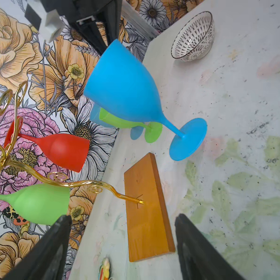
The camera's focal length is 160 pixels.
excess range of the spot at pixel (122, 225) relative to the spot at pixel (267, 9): 0.115 m
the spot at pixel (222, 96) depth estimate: 0.348 m
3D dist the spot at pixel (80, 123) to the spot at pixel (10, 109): 0.240 m
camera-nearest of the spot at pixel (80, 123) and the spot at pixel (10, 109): The spot at pixel (10, 109)
